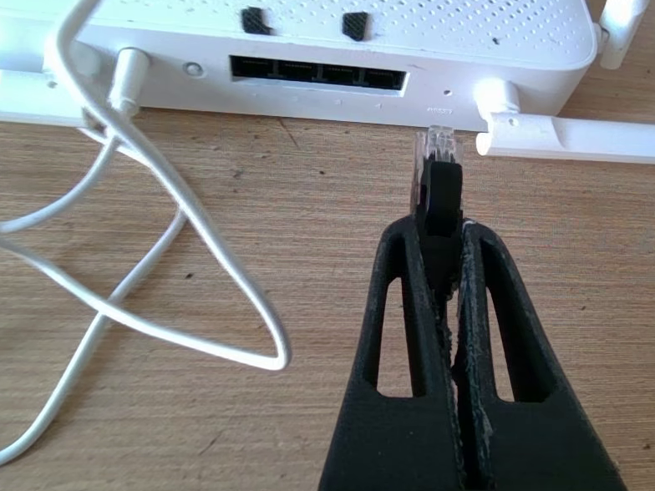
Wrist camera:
From the viewpoint of this photo, the spot at pixel column 68, row 418 is 142 millimeters away.
From the viewpoint of this photo, the spot at pixel column 637, row 32 is 235 millimeters away.
From the viewpoint of this photo, the spot at pixel column 644, row 27 is 237 millimeters away.
